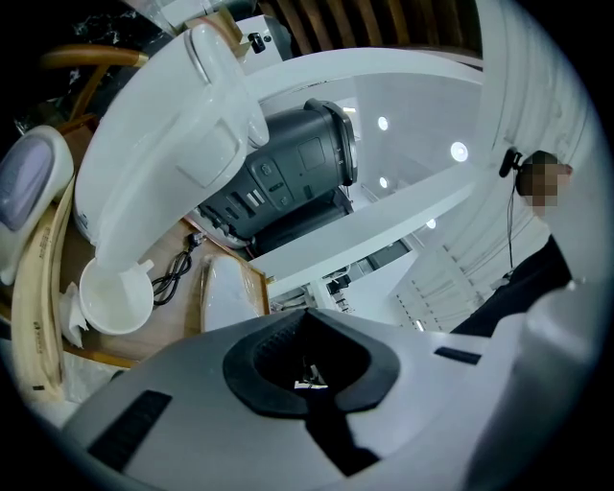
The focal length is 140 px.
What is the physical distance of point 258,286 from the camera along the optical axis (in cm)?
48.0

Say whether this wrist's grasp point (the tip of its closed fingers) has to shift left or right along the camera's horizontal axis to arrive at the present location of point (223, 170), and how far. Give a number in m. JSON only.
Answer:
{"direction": "left", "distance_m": 0.045}

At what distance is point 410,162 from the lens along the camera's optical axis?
3.572 metres

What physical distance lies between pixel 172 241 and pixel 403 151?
5500 mm

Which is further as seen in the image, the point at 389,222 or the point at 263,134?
the point at 389,222

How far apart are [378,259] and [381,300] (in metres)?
1.915

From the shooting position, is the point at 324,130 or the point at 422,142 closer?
the point at 324,130

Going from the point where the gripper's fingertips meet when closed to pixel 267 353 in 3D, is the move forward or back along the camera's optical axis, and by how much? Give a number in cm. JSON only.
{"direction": "back", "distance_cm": 4.3}

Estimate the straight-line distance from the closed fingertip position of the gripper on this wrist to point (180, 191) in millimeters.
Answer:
115

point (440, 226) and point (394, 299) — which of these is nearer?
point (440, 226)

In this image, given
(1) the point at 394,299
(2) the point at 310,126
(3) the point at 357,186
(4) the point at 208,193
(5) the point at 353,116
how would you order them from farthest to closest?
(3) the point at 357,186
(1) the point at 394,299
(5) the point at 353,116
(2) the point at 310,126
(4) the point at 208,193

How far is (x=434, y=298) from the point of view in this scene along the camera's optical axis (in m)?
2.528

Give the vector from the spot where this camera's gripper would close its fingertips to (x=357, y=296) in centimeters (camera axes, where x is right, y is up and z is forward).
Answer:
(186.3, -196.1, 482.6)

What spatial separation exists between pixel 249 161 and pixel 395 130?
16.823ft

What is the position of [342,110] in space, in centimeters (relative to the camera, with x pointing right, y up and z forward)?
(18.0, 65.9, 56.7)

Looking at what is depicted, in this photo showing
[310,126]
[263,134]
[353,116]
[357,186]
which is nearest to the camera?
[263,134]

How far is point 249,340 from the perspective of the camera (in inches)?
2.47

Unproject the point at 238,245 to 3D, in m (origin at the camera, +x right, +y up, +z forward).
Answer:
(-0.493, -0.030, 0.997)

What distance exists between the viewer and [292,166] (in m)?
0.708

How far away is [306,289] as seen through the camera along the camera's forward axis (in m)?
1.076

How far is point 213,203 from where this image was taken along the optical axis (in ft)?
2.277

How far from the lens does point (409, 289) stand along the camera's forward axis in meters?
3.476

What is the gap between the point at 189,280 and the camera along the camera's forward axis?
0.240 m

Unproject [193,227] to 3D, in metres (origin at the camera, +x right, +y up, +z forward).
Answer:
(-0.262, 0.033, 0.286)

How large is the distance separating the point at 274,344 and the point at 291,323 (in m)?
0.018

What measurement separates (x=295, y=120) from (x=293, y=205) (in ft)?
1.613

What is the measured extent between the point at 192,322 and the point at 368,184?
652.0 centimetres
